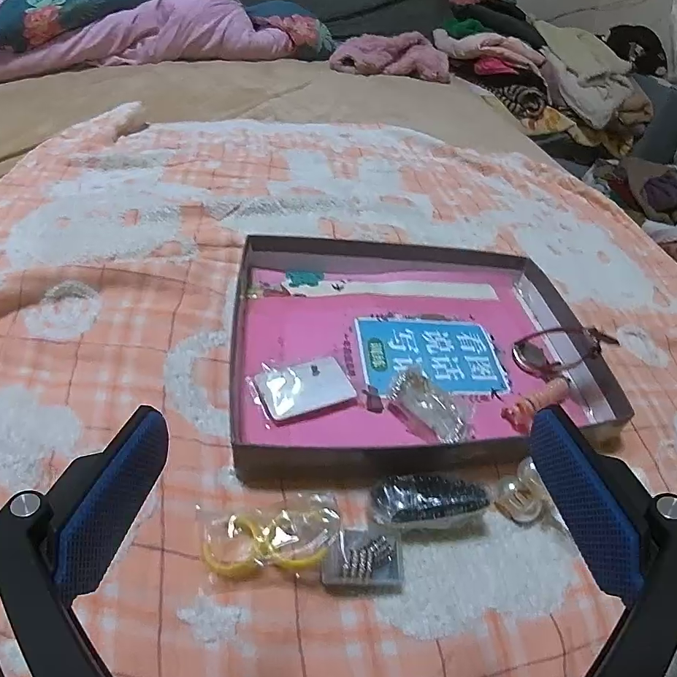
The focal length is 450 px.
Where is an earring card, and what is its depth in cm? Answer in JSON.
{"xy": [307, 390], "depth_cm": 30.8}
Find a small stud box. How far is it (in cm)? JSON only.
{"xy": [362, 559], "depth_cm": 21.4}
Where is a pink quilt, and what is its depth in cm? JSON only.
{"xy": [91, 36], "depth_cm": 108.4}
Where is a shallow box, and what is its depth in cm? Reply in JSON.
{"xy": [384, 255], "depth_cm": 44.2}
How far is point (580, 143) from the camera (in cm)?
160.4
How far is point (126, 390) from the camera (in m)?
0.29
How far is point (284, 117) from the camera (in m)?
0.85
